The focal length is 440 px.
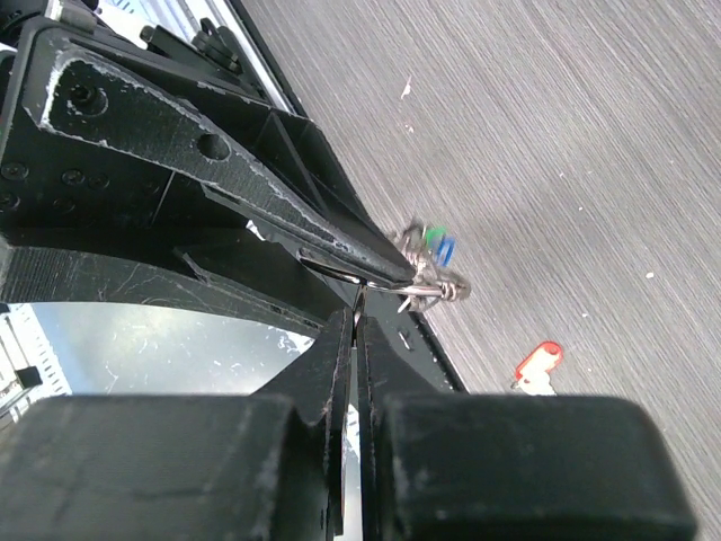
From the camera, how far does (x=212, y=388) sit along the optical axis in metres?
0.514

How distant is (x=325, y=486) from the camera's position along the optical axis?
2.44 inches

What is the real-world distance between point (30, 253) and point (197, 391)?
0.438 meters

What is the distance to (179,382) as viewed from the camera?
528 mm

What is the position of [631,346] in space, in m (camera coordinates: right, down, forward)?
(0.235, 0.067, 0.381)

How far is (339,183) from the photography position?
17.4cm

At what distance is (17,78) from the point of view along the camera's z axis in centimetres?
10.7

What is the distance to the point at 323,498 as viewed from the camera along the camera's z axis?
0.065 metres

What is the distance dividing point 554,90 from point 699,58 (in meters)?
0.109

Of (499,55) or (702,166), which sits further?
(499,55)

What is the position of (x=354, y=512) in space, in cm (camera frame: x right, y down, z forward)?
(-0.8, 25.9, 46.8)

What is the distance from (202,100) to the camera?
0.144m

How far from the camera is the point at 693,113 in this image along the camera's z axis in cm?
35.8

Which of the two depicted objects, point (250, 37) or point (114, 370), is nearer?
point (250, 37)

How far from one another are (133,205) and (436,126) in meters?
0.335

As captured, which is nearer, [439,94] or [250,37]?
[439,94]

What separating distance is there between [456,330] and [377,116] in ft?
0.741

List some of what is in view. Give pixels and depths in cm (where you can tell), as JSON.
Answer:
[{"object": "green key", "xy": [428, 236]}, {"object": "blue key", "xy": [447, 249]}, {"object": "red key", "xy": [537, 361], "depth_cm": 40.3}, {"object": "keyring", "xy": [434, 287]}]
